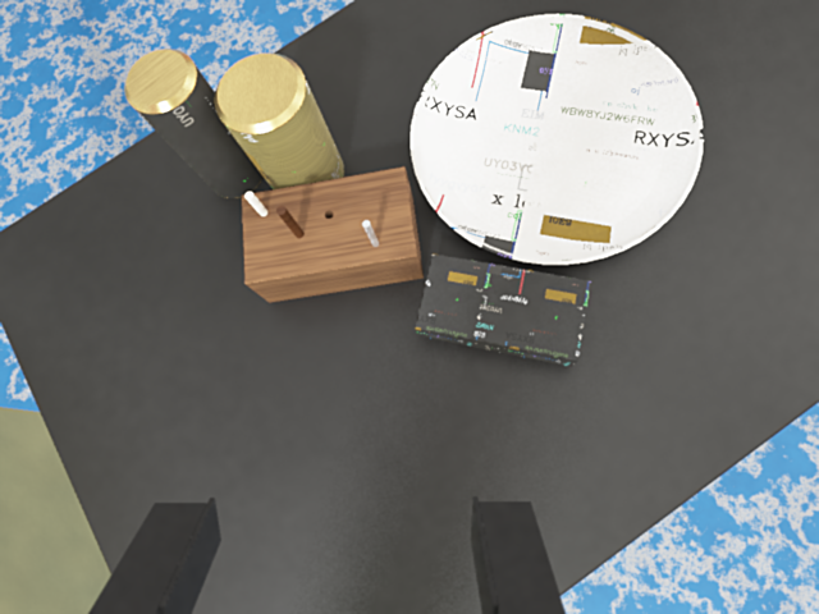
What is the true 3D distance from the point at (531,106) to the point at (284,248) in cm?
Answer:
25
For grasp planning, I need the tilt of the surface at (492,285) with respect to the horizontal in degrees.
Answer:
0
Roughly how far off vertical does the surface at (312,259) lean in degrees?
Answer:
90
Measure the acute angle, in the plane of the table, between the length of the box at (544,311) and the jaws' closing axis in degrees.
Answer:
13
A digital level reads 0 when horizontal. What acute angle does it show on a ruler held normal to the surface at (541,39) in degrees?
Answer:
64
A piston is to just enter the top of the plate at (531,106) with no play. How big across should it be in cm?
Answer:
23
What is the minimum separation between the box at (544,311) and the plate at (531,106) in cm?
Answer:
1
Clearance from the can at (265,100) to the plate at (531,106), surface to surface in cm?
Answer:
6
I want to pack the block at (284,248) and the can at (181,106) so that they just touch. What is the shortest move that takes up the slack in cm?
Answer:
3
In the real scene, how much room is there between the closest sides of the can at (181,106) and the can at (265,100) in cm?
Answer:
1
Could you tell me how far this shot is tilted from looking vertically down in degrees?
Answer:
18
